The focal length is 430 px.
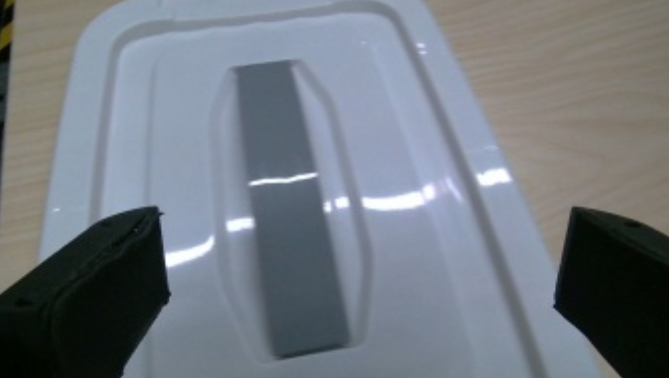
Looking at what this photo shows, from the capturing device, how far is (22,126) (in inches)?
7.26

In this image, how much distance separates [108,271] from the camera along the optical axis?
69 mm

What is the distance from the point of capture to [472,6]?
236 millimetres

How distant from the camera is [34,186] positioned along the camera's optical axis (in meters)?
0.170

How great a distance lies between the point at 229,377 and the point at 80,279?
0.089 meters

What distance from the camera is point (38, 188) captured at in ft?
0.557

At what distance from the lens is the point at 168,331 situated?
0.144 metres

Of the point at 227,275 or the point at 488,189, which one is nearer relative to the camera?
the point at 227,275

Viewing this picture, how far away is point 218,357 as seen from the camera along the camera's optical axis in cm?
14.1

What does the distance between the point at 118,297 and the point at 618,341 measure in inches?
3.50

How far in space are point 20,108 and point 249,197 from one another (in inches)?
4.53

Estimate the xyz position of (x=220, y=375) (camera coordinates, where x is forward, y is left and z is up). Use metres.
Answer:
(0.138, 0.037, -0.061)

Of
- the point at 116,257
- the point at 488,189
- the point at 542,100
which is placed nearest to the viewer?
the point at 116,257

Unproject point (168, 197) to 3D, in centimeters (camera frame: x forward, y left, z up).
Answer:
(17.0, 6.6, -0.4)

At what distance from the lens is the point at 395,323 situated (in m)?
0.149

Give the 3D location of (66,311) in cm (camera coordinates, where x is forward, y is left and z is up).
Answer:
(5.9, 3.8, -1.7)

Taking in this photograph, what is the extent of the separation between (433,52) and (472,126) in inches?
1.72

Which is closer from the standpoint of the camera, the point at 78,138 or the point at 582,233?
the point at 582,233

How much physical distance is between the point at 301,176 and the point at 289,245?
0.031 metres

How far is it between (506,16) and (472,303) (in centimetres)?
16.0

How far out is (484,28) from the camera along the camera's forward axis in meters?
0.227

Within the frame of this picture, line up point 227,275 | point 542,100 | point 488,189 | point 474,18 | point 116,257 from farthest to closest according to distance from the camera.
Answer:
point 474,18, point 542,100, point 488,189, point 227,275, point 116,257
